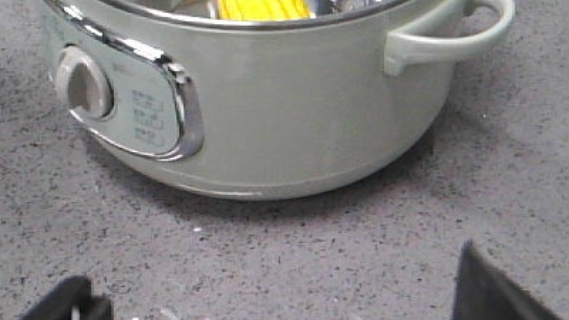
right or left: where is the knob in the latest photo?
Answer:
left
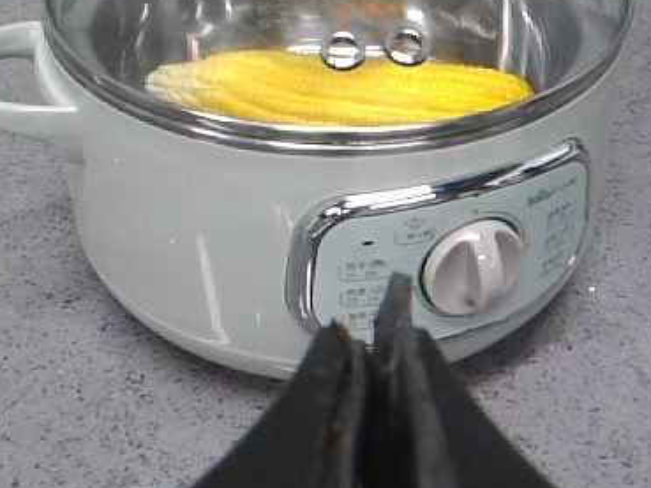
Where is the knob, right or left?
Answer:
right
